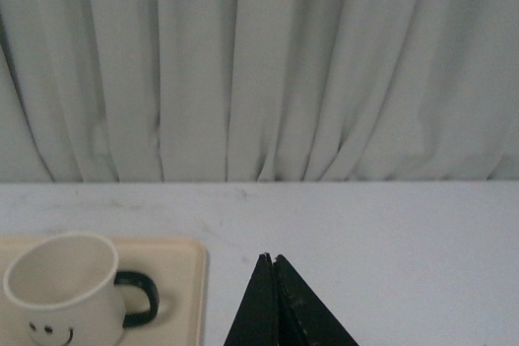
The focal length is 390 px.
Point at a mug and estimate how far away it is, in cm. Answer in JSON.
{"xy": [62, 283], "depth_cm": 39.1}
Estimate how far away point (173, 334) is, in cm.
38.3
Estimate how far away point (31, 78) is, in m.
0.517
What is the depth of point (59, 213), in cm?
56.0
